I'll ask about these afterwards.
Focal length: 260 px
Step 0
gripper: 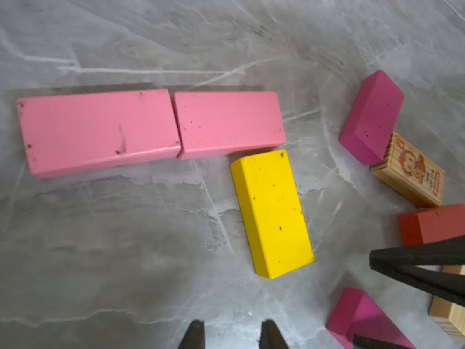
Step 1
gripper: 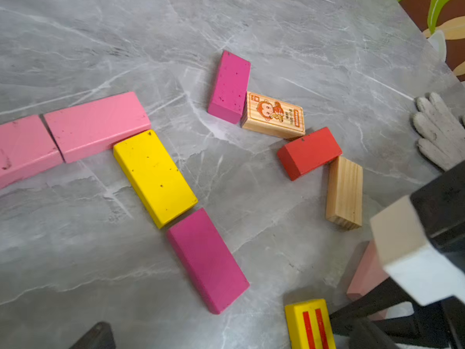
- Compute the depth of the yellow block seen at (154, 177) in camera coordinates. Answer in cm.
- Around 17.7 cm.
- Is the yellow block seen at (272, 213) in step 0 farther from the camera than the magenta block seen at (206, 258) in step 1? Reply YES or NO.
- NO.
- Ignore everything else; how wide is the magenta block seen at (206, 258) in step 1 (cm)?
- Around 3.0 cm.
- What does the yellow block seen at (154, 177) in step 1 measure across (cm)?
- Around 3.2 cm.
